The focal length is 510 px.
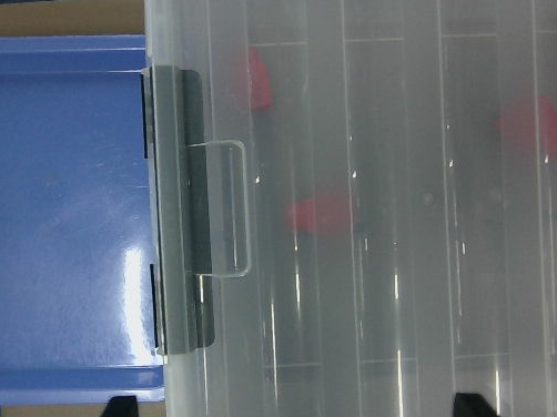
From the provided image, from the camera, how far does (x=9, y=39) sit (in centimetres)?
46.0

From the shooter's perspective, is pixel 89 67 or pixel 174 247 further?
pixel 89 67

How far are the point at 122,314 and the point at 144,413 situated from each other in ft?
0.325

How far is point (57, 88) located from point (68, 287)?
19.2 cm

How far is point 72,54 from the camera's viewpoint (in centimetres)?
46.6

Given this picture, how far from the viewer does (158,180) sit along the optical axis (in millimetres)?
313

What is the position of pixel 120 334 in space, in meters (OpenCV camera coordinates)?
(-0.153, 0.122, 0.490)

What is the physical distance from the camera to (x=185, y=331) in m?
0.314

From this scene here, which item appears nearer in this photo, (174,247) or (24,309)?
(174,247)

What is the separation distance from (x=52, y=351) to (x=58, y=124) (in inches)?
8.59

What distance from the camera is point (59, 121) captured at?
48.4cm

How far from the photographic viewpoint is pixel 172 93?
0.311m

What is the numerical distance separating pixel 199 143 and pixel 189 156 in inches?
0.41

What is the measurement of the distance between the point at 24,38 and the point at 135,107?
115mm

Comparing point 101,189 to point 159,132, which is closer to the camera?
point 159,132

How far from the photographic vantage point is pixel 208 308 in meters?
0.321

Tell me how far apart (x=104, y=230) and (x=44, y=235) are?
5.8 centimetres

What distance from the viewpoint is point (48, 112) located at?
1.587 feet

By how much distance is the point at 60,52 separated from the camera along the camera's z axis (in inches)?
18.22

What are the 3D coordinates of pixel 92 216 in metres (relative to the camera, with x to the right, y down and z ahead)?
(-0.178, 0.008, 0.486)

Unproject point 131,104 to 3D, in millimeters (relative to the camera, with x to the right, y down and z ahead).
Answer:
(-140, -99, 486)
